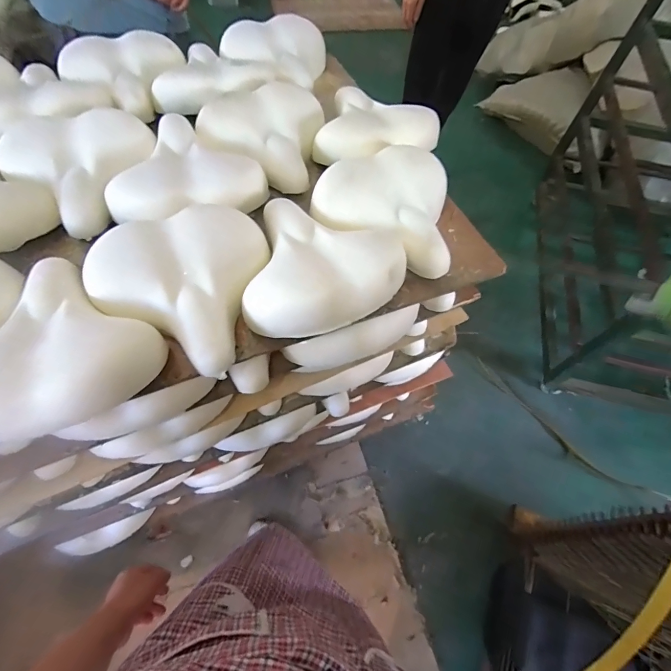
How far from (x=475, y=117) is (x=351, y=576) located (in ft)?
8.59

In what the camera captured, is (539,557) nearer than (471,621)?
Yes

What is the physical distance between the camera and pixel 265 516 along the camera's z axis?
46.98 inches

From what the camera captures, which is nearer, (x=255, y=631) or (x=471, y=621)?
(x=255, y=631)

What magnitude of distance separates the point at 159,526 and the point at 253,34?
1322 mm

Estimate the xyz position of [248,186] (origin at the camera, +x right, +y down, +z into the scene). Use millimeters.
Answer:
(-139, -239, 601)

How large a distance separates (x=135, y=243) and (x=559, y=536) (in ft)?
3.44

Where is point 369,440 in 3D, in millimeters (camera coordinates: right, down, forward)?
(120, 369, 1314)

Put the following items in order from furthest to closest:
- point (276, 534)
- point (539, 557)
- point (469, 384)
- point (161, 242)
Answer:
1. point (469, 384)
2. point (539, 557)
3. point (276, 534)
4. point (161, 242)

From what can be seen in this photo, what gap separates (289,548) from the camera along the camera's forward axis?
768mm

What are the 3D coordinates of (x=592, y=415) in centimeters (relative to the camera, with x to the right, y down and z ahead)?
(91.8, 28.5, 134.6)

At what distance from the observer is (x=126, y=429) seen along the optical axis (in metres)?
0.53

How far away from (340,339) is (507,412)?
1.06 metres

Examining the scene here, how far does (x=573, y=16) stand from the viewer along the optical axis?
6.653ft

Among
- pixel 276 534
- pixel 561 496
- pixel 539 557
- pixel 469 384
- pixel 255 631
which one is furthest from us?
pixel 469 384

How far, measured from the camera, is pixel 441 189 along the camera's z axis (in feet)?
2.14

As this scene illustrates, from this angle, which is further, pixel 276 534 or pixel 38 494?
pixel 276 534

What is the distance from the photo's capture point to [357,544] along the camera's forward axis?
117.1 centimetres

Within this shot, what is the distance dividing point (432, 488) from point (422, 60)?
1623 mm

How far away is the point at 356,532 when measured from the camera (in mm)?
1185

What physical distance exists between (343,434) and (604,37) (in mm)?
2396

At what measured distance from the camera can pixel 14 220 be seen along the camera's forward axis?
1.824 feet

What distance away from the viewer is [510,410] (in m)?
1.39
